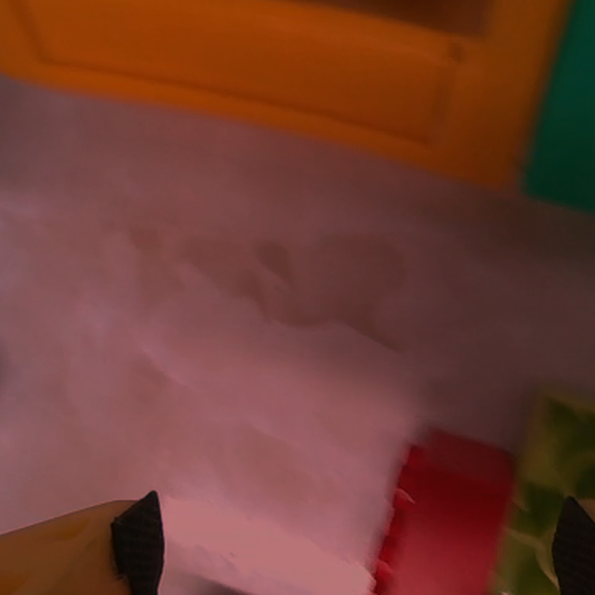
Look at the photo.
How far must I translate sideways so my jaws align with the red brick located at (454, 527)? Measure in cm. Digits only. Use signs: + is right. 1.9
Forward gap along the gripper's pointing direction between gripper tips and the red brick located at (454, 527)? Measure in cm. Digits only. 1.9
